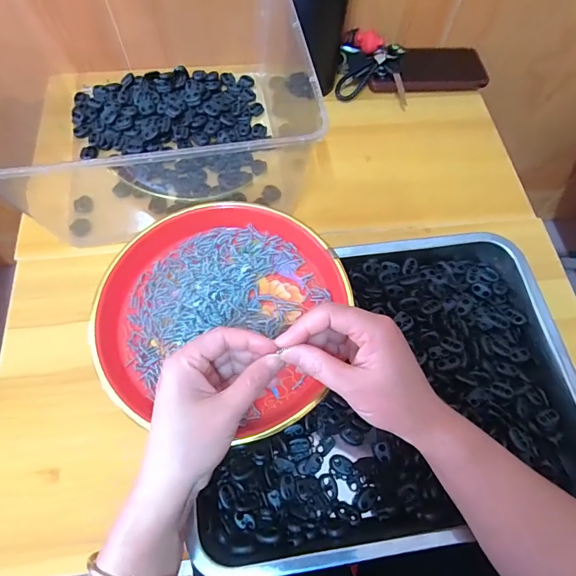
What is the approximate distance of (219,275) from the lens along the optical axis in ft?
1.27

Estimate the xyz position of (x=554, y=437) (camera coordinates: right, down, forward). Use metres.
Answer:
(0.241, 0.135, 0.367)

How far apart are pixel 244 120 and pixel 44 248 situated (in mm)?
299

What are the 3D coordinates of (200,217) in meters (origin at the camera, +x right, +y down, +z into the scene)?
(-0.088, -0.071, 0.407)

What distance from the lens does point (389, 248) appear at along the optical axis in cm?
41.7

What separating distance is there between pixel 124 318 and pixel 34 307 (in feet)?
0.42

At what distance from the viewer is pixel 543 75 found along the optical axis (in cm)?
73.9

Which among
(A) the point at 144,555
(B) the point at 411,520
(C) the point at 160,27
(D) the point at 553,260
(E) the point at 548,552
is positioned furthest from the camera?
(C) the point at 160,27

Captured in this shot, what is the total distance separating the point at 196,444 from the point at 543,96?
2.867 feet

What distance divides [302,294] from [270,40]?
0.40 m

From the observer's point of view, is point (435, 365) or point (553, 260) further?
point (553, 260)

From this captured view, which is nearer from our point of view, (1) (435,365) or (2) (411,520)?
(2) (411,520)

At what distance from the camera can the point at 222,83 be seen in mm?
593

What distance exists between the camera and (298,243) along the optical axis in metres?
0.41

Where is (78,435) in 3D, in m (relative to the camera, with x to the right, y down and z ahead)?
(-0.196, 0.138, 0.376)

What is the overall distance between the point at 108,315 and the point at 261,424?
16.7 centimetres

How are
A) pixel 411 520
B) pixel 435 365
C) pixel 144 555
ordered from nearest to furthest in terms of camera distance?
pixel 144 555
pixel 411 520
pixel 435 365

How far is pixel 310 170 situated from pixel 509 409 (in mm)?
351

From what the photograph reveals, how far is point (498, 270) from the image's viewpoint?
1.454 ft

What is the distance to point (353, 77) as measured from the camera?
23.42 inches

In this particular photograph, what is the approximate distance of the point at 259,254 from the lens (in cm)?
40.0

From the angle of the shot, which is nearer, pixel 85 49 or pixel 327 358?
pixel 327 358

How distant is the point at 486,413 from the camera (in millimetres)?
358
